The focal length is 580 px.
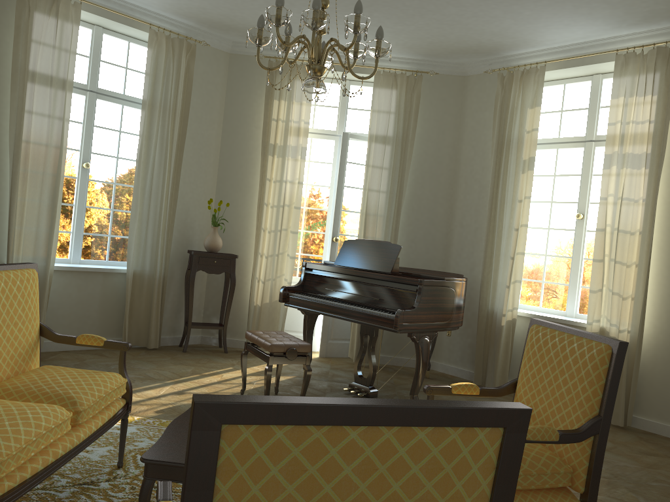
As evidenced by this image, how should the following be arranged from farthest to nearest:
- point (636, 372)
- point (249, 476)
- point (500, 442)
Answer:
point (636, 372), point (500, 442), point (249, 476)

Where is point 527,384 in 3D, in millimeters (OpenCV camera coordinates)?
(966, 670, 2918)

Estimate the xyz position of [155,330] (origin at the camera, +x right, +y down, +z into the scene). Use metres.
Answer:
(-1.96, 0.87, 6.33)

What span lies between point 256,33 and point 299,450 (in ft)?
7.92

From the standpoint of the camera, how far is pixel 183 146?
6.39m

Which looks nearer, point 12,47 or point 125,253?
point 12,47

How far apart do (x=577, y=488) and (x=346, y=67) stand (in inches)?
91.3

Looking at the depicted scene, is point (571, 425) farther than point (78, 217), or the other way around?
point (78, 217)

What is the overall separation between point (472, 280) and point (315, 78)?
4.31 meters

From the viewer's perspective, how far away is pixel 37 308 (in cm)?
317

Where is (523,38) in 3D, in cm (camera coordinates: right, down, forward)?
(188, -212, 580)

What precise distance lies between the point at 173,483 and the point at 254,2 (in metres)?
4.41

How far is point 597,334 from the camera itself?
8.53 feet

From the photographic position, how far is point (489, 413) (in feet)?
3.71

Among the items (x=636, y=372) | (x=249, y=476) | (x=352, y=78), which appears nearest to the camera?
(x=249, y=476)

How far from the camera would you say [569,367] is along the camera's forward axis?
264 centimetres

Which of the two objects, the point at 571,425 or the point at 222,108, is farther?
the point at 222,108

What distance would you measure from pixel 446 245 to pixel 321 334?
182 centimetres

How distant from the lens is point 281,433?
1.03 m

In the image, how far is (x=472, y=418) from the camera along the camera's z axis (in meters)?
1.12

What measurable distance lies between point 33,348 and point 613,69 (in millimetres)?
5689

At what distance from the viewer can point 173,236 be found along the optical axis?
660cm

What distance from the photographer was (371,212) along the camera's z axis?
21.9 feet
